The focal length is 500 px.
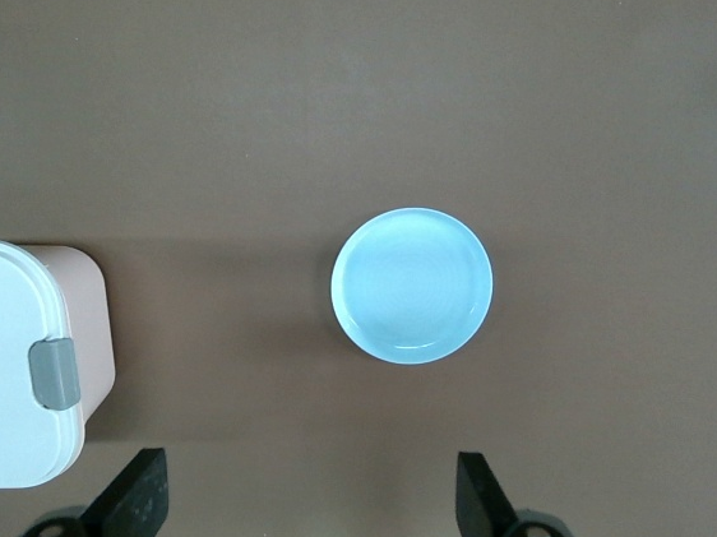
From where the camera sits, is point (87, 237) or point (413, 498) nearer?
point (87, 237)

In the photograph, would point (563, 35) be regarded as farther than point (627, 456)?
No

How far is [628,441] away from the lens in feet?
2.07

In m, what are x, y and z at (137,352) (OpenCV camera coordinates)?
(-0.271, 0.103, 0.593)

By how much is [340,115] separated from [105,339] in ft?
1.21

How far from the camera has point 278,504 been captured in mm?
633

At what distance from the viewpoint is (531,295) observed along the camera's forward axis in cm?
59.4

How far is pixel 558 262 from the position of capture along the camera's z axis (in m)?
0.59

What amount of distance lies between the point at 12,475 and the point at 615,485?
27.64 inches

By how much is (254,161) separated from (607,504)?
2.068ft

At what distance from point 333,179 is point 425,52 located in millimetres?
168

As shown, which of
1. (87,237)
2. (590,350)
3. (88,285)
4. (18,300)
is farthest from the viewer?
(590,350)

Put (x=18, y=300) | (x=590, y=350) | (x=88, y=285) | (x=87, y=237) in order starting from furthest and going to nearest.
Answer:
(x=590, y=350)
(x=87, y=237)
(x=88, y=285)
(x=18, y=300)

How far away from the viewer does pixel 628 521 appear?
2.136 ft

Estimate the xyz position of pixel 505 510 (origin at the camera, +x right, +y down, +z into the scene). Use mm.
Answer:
(34, 57, 114)

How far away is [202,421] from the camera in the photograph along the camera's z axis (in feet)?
2.00

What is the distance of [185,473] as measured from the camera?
0.62 meters

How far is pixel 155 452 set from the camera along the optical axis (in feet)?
0.47

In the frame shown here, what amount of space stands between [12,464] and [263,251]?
326 mm

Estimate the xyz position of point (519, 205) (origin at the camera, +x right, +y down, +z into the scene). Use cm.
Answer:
(18.6, -7.2, 57.5)

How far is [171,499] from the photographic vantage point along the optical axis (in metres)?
0.63

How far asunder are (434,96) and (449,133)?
43 mm

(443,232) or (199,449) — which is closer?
(443,232)
